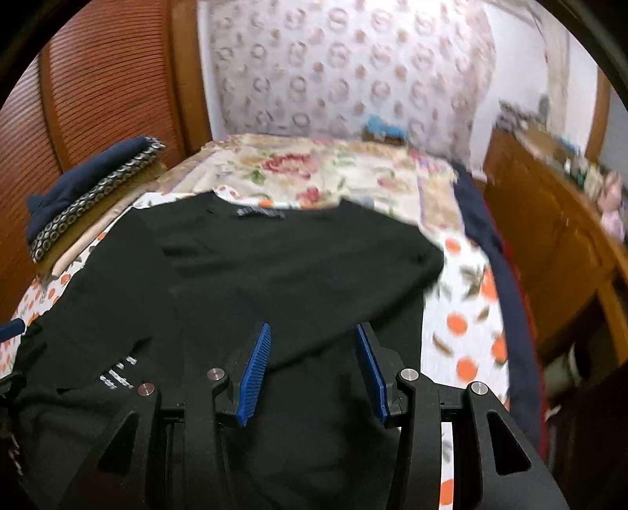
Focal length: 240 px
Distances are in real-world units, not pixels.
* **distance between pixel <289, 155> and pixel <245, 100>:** 108 cm
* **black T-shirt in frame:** YES
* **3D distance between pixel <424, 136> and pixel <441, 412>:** 190 cm
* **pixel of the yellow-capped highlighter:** not found
